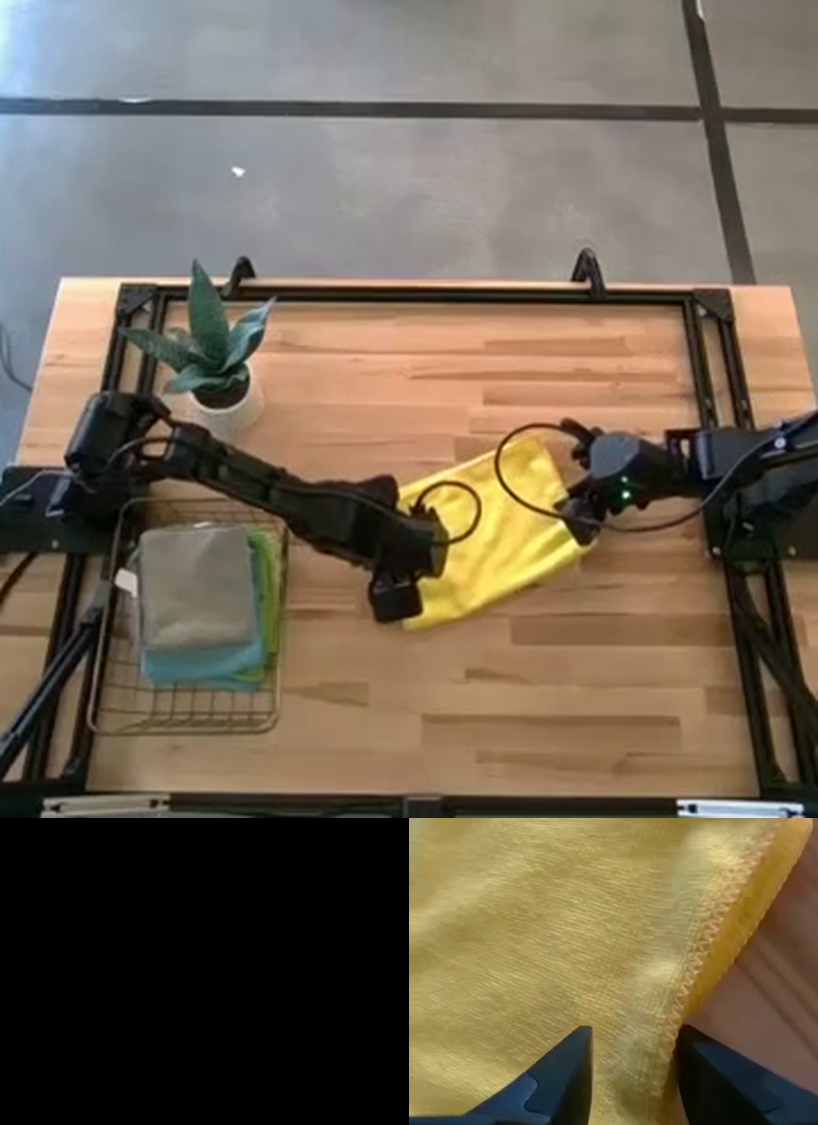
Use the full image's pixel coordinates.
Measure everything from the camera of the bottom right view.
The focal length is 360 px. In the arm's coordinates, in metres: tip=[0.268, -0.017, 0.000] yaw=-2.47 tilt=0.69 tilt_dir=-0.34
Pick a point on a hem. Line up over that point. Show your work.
Hem: at (669, 1040)
Going straight down, the gripper lands at: (641, 1040)
Offset right in the image ≈ 0.009 m
Offset up in the image ≈ 0.000 m
Image right, in the arm's axes = (cos(yaw), sin(yaw)) = (cos(-2.47), sin(-2.47)) = (-0.783, -0.622)
Image up, in the arm's axes = (-sin(yaw), cos(yaw)) = (0.622, -0.783)
Move = offset right × image right + offset up × image up = 0.009 × (-0.783, -0.622) + 0.000 × (0.622, -0.783) = (-0.007, -0.006) m
Goal = tip + move = (0.268, -0.017) + (-0.007, -0.006) = (0.261, -0.023) m
Length of the move = √((-0.007)² + (-0.006)²) = 0.009 m
Lined up before moving (within 0.02 m)? 0.009 < 0.02, so yes
